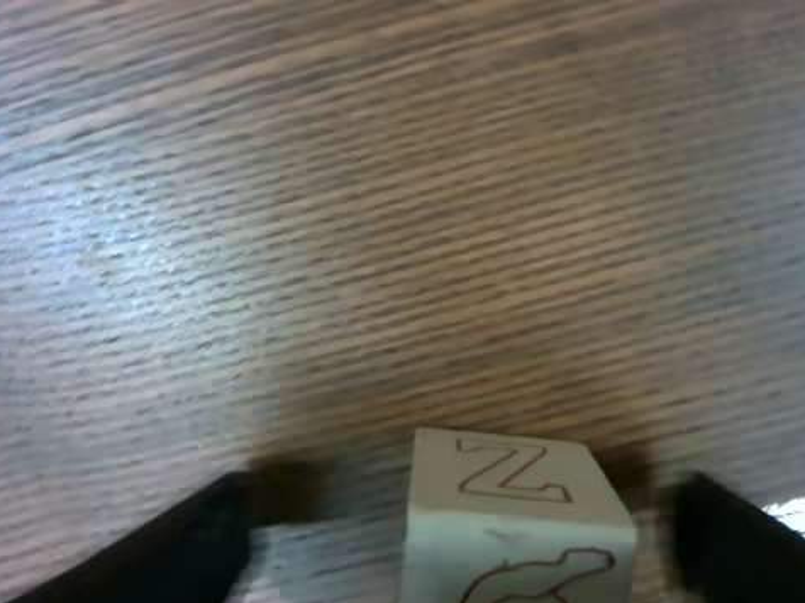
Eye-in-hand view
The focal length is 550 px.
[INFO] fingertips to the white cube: 2.3 cm
